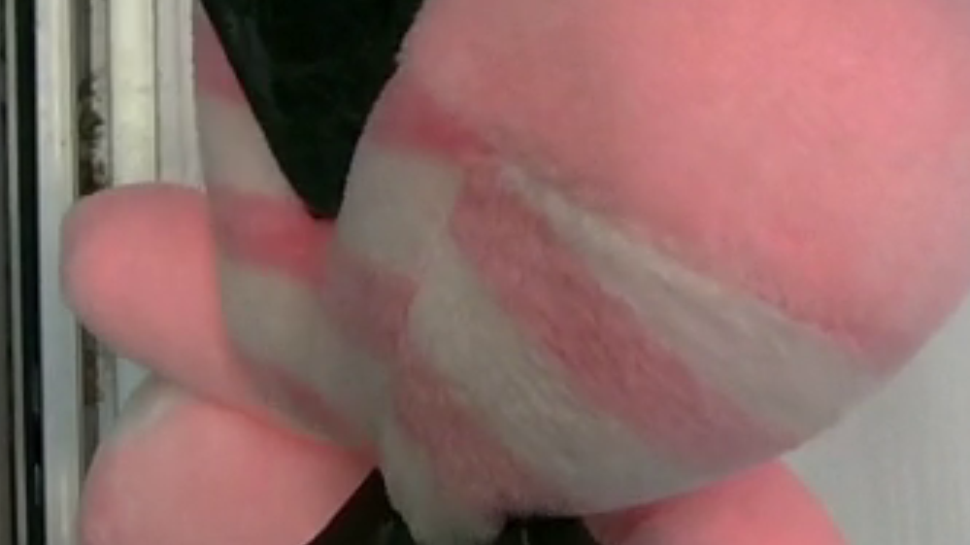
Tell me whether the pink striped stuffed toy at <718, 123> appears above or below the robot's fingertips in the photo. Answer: above
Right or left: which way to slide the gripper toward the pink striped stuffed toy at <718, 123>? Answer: right
